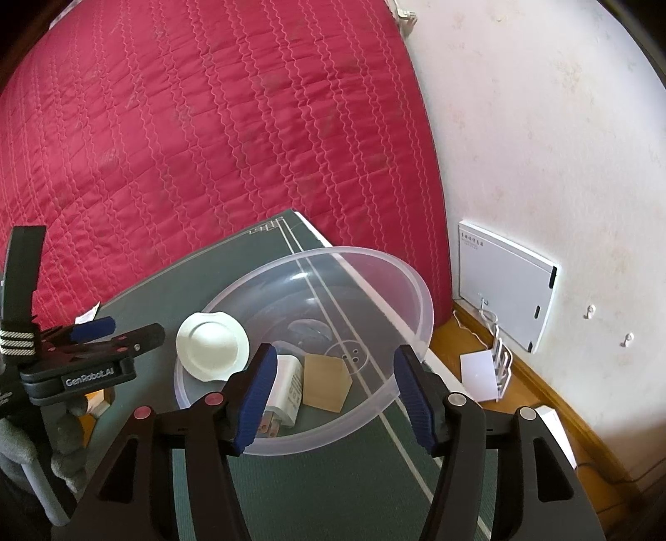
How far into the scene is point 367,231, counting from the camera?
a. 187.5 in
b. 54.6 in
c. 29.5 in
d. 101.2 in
c

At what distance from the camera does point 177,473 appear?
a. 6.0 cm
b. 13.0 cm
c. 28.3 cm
b

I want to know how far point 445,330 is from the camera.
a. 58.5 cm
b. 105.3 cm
b

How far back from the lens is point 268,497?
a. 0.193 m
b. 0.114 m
b

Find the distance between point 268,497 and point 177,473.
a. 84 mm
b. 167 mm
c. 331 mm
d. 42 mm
a

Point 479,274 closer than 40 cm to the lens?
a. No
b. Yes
a

